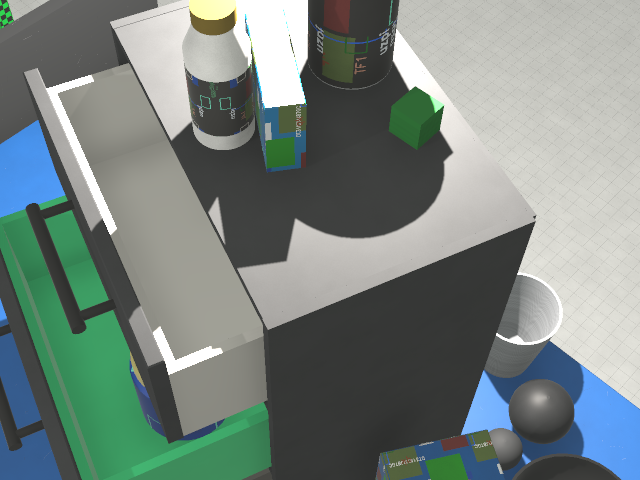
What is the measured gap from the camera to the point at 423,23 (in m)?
2.64

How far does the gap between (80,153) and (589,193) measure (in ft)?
5.87

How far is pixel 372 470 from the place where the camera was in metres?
0.92

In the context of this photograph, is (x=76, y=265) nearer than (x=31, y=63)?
Yes

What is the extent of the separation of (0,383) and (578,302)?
157.8 cm

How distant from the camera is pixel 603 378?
2023mm

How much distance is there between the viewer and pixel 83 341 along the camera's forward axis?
895 mm

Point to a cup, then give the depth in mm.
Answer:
[524,324], 1051 mm

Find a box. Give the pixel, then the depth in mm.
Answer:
(277, 91), 631 mm

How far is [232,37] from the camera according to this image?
61.5 centimetres

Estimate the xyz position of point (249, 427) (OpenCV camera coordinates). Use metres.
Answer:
(-0.055, 0.147, 0.746)

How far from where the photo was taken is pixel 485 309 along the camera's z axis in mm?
737

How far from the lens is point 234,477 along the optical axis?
2.668 ft

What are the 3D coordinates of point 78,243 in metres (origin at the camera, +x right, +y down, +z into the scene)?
(-0.234, 0.003, 0.921)

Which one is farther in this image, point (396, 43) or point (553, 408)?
point (553, 408)

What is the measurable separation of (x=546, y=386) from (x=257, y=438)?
1.129ft

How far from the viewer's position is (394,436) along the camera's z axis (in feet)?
2.86

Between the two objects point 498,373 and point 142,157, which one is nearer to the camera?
point 142,157

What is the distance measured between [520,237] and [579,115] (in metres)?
1.89
